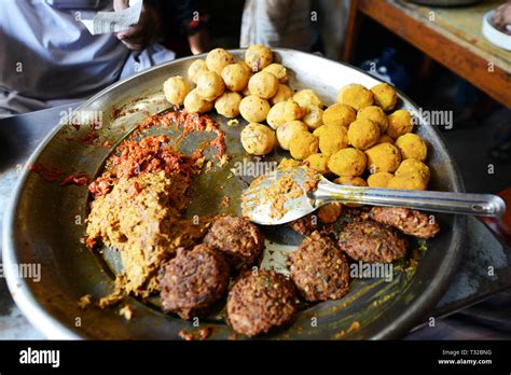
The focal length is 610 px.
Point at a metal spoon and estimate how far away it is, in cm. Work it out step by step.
Position in the image: (330, 193)
Edge pixels: (244, 195), (505, 204)
Apparent size = √((505 - 244)² + (204 - 195)²) = 261 px
Actual size ≈ 25.3 cm
Depth = focal length × actual size / apparent size = 610 × 25.3 / 261 = 59.1 cm
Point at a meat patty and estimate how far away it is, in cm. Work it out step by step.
Position in the image: (193, 280)
Edge pixels: (165, 310), (219, 252)
Apparent size = √((219 - 165)² + (310 - 252)²) = 79 px
Actual size ≈ 7.0 cm
Depth = focal length × actual size / apparent size = 610 × 7.0 / 79 = 54.1 cm
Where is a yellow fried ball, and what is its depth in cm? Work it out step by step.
Position in the image: (355, 96)
Edge pixels: (337, 94), (373, 100)
Apparent size = √((373 - 337)² + (100 - 94)²) = 36 px
Actual size ≈ 3.9 cm
Depth = focal length × actual size / apparent size = 610 × 3.9 / 36 = 66.1 cm
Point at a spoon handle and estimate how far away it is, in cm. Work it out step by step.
Position in the image: (411, 199)
Edge pixels: (309, 193), (503, 206)
Apparent size = √((503 - 309)² + (206 - 193)²) = 194 px
Actual size ≈ 17.3 cm
Depth = focal length × actual size / apparent size = 610 × 17.3 / 194 = 54.4 cm
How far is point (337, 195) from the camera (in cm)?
58.5
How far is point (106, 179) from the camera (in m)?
0.650
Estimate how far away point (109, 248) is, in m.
0.602
